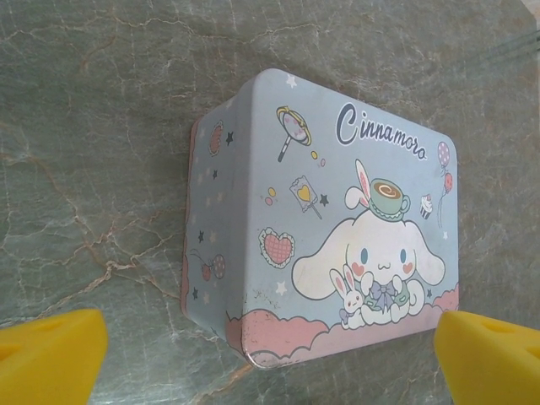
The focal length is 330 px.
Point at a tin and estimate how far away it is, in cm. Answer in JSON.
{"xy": [337, 211], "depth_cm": 16.3}
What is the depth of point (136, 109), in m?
0.184
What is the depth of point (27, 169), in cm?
15.4
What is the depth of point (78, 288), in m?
0.163
